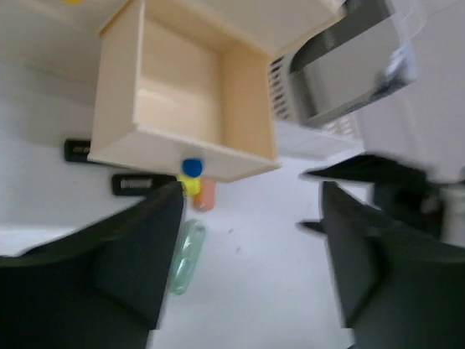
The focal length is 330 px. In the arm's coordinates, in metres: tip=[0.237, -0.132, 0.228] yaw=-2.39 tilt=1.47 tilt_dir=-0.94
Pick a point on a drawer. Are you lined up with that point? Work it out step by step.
Drawer: at (181, 106)
Where the gripper would land if lowered straight down: (60, 260)
Gap right in the image ≈ 0.043 m
Gap up in the image ≈ 0.146 m
Image right, in the arm's axes = (cos(yaw), sin(yaw)) = (cos(-2.39), sin(-2.39)) = (-0.731, -0.683)
Image up, in the arm's axes = (-sin(yaw), cos(yaw)) = (0.683, -0.731)
Move = gap right · image right + gap up · image up = 0.043 · (-0.731, -0.683) + 0.146 · (0.683, -0.731) = (0.068, -0.136) m
Target = tip + move = (0.237, -0.132) + (0.068, -0.136) = (0.305, -0.268) m
Distance to move = √(0.068² + (-0.136)²) = 0.152 m
Lined up (within 0.02 m)? 0.152 ≥ 0.02, so no
